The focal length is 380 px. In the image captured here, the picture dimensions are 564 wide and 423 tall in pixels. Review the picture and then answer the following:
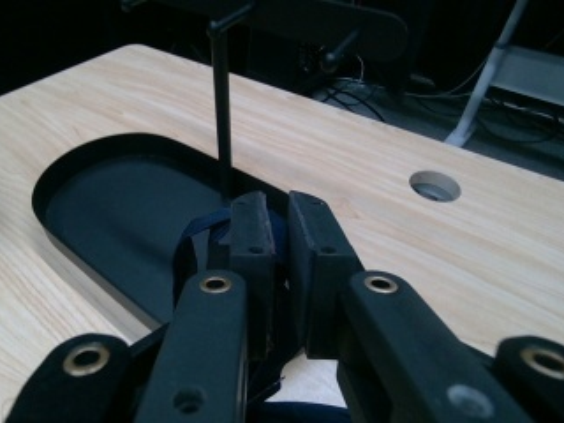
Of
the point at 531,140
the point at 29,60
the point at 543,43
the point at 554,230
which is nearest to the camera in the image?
the point at 554,230

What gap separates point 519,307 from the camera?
0.305m

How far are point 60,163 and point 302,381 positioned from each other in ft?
0.981

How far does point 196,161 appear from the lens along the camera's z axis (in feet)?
1.247

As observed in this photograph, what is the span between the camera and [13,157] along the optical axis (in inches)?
15.88

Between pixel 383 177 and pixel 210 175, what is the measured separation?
179 mm

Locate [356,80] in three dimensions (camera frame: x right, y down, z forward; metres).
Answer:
(0.367, -0.655, 1.950)

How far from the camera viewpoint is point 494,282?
12.62 inches

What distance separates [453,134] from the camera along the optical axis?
159.7cm

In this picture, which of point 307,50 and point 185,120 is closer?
point 185,120

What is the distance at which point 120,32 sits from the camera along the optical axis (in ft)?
4.060

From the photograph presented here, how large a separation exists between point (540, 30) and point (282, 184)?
163.4 centimetres

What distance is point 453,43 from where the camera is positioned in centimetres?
183.1

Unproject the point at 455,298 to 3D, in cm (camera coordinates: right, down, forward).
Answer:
(13.2, 6.7, 30.6)

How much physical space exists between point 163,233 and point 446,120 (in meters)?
1.719

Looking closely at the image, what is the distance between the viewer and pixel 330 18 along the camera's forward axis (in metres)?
0.211
